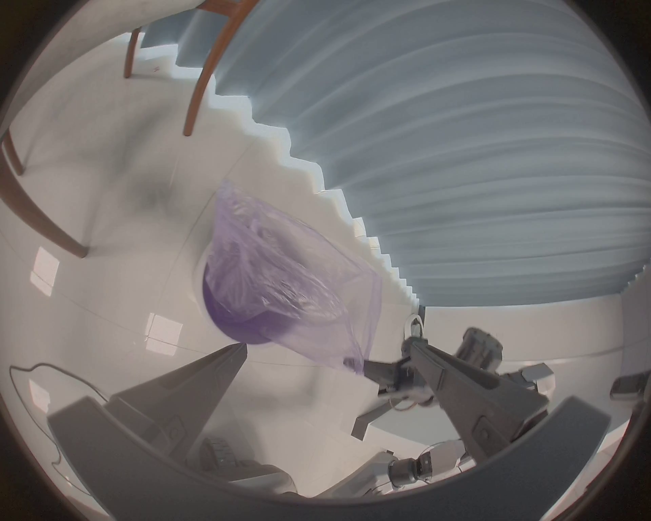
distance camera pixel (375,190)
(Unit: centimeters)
about 74.7cm
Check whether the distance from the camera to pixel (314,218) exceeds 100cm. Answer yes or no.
no
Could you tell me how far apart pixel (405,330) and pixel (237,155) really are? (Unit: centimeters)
about 178.4cm
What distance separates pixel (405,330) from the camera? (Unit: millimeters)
about 1523mm
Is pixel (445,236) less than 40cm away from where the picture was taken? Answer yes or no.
no
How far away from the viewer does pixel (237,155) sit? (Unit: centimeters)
about 48.4cm
